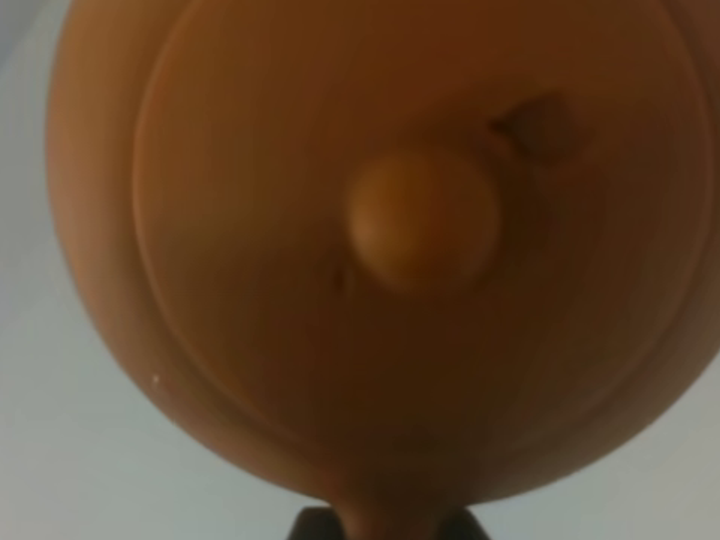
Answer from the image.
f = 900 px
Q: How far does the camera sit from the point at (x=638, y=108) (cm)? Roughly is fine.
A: 9 cm
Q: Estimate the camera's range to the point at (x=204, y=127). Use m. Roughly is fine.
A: 0.09 m
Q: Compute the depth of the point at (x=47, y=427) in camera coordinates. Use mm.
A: 482 mm
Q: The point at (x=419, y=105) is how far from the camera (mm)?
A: 91 mm
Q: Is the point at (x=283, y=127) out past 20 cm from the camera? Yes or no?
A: no
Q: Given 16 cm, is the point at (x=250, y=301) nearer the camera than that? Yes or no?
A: yes
